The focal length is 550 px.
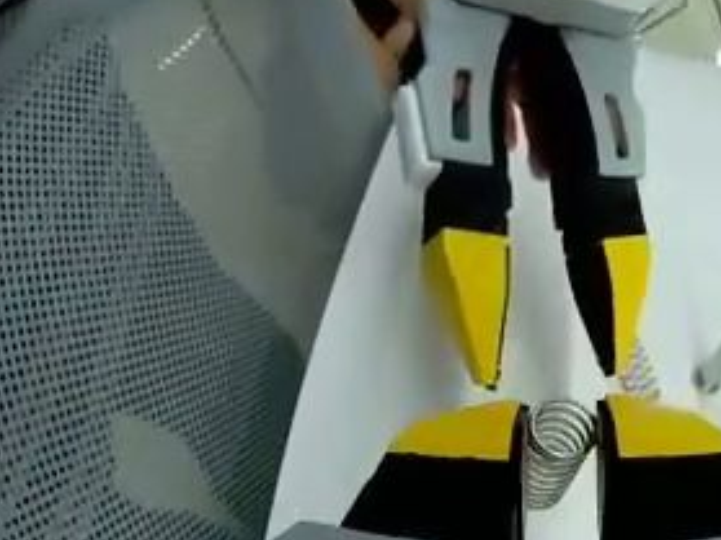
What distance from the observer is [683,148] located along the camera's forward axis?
352 mm

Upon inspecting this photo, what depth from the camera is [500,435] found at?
0.097 metres

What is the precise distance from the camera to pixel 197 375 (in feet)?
0.803

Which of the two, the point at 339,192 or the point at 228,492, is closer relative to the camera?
the point at 228,492

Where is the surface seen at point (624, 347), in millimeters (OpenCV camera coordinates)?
(83, 27, 162)

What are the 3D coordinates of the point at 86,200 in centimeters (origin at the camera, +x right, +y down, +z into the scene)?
(-11.4, -2.1, 20.3)

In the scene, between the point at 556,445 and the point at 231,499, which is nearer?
the point at 556,445

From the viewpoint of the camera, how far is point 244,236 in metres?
0.280

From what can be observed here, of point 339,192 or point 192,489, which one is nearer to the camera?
point 192,489

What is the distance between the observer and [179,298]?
9.53 inches

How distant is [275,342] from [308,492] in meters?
0.089

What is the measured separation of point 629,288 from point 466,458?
10.5cm

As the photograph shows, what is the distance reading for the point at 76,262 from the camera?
19.8 centimetres

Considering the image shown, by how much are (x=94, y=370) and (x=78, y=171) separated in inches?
2.99

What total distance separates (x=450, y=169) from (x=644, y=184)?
23.2 centimetres

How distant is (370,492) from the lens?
83 millimetres

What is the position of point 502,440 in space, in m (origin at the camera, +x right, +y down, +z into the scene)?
(0.024, 0.032, 0.096)

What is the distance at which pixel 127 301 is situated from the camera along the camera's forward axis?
0.219 m

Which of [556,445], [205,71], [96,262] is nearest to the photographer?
[556,445]

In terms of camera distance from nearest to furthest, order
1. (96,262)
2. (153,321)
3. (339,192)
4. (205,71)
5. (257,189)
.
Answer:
(96,262) → (153,321) → (205,71) → (257,189) → (339,192)

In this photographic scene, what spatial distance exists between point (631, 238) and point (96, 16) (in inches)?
9.08

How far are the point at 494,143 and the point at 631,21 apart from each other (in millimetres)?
69

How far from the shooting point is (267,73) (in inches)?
11.53
